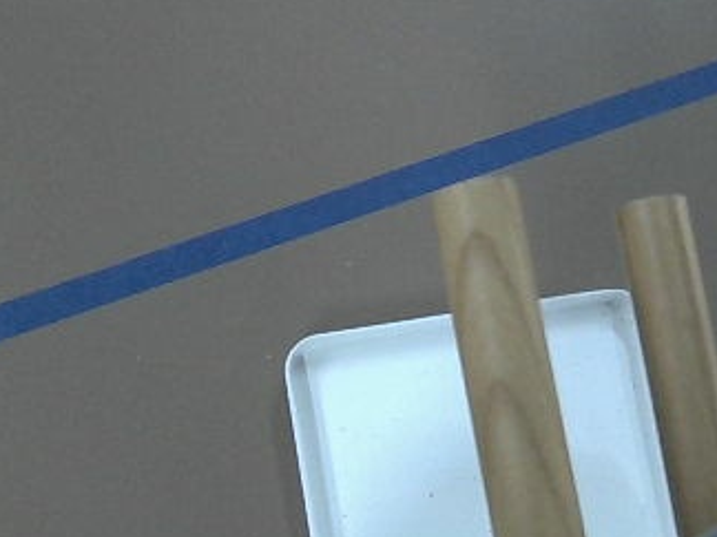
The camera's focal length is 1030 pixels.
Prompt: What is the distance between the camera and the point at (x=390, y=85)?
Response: 31.6 centimeters

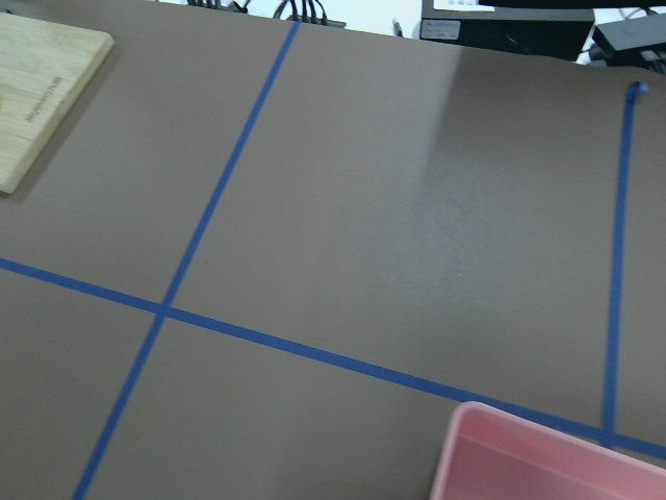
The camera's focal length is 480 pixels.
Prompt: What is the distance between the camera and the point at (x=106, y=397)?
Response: 43.3 centimeters

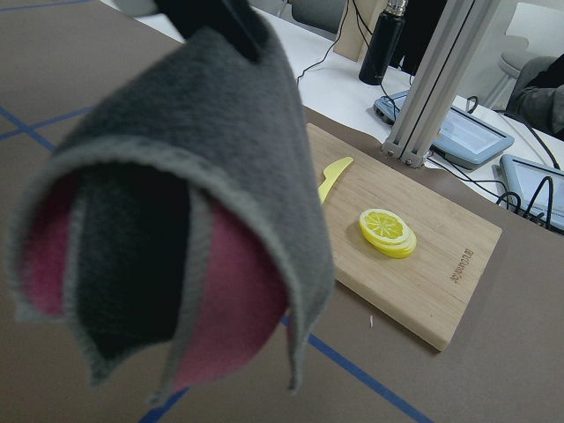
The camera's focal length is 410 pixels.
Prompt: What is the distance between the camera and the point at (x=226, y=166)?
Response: 9.7 centimeters

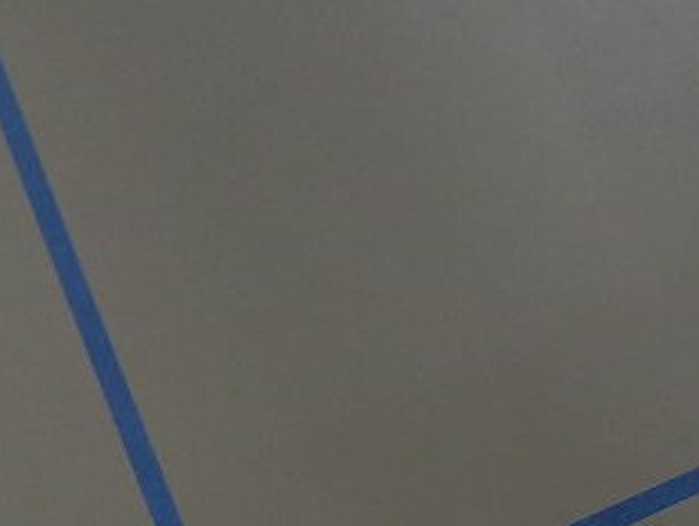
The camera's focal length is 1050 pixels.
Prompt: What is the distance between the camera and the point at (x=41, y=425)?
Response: 42.8 centimeters

